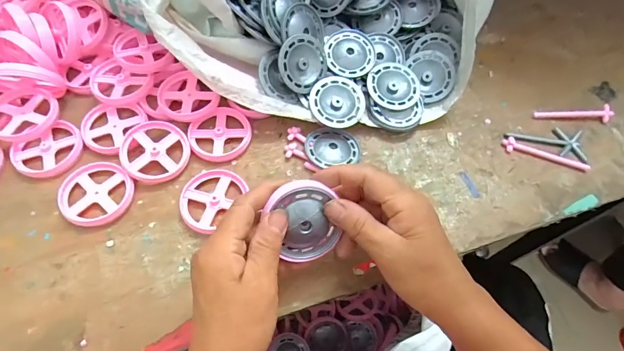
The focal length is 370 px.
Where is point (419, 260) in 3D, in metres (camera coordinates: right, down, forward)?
(0.070, 0.056, 0.240)

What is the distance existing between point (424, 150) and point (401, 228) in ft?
0.536

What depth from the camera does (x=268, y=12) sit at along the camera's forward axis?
36.0 centimetres

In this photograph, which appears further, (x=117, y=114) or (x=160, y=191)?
(x=117, y=114)

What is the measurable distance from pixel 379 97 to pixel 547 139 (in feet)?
0.624

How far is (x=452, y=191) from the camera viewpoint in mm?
365

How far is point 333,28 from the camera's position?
415 mm

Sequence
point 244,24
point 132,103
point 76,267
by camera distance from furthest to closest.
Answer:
point 132,103 → point 244,24 → point 76,267

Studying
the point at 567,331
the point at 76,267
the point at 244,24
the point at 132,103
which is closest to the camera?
the point at 76,267

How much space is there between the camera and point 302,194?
0.267 m

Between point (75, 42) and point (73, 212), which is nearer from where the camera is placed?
point (73, 212)

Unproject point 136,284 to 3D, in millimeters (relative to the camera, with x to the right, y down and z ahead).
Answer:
(-150, 93, 312)

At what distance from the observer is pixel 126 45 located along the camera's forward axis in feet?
1.361

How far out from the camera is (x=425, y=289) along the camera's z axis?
0.242m

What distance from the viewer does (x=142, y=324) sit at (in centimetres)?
29.7

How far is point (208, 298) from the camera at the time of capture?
22.0cm

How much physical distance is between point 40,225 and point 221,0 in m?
0.263

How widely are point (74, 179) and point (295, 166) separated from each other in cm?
21.2

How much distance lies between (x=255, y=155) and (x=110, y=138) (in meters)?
0.150

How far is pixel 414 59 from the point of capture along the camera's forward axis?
0.412 meters

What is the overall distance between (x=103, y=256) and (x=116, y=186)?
67 millimetres

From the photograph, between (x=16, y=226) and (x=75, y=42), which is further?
(x=75, y=42)

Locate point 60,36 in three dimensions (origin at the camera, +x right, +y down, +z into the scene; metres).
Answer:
(-0.273, -0.151, 0.399)
